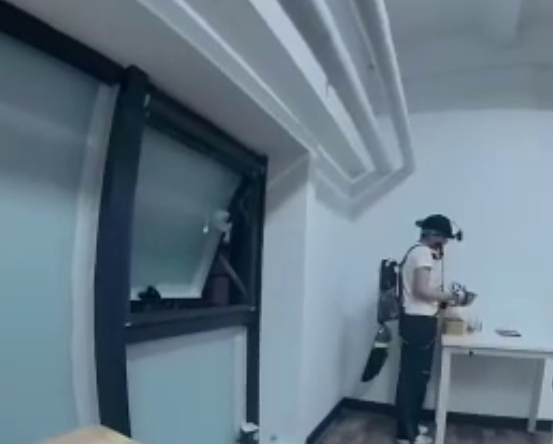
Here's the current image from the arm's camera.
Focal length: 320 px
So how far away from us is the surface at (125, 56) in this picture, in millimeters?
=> 1106 mm
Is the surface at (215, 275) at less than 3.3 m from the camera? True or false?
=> true
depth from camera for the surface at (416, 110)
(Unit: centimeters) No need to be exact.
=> 277 cm
